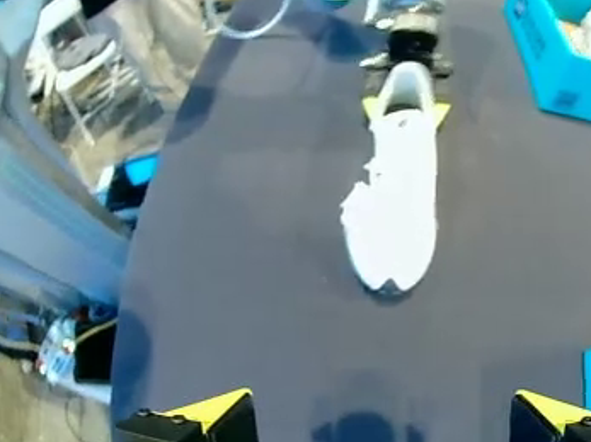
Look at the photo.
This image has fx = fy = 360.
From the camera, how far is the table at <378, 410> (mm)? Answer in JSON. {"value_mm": 356}
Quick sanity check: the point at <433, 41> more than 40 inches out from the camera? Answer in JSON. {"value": false}
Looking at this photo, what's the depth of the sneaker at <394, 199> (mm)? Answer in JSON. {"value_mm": 382}
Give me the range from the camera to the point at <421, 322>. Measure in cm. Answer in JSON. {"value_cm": 39.0}
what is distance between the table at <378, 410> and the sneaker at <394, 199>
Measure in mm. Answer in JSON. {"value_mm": 241}
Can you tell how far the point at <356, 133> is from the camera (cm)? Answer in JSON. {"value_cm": 52.6}
